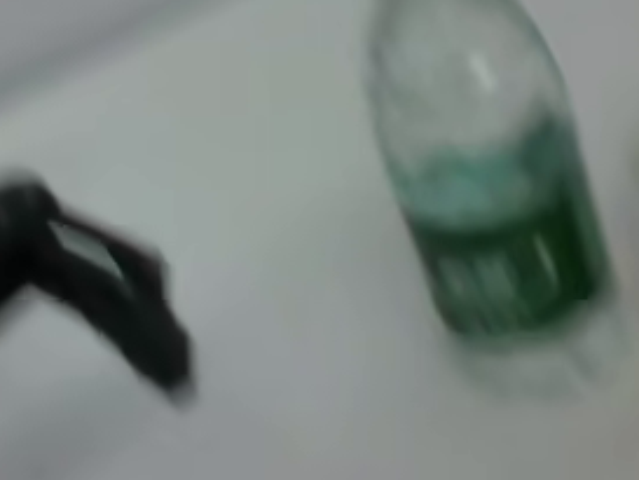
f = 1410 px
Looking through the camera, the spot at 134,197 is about 670 millimeters away.
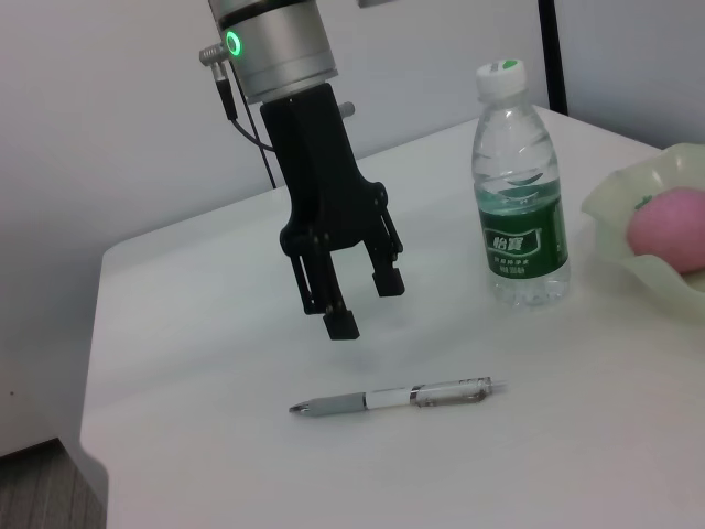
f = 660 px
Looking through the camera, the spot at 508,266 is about 483 millimeters away.
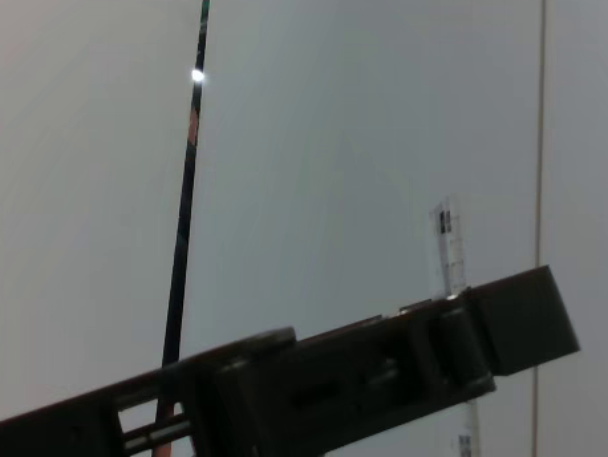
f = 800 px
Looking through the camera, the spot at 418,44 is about 597 millimeters away.
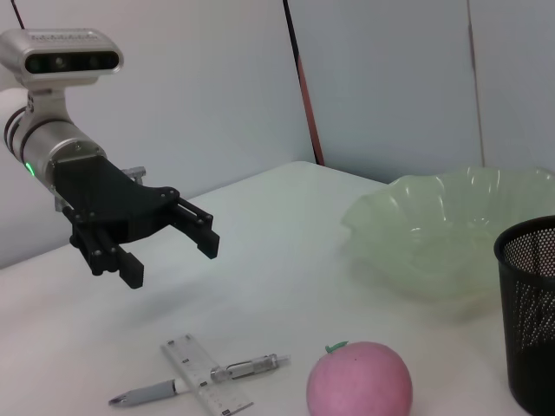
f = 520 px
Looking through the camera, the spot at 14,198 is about 781 millimeters away.
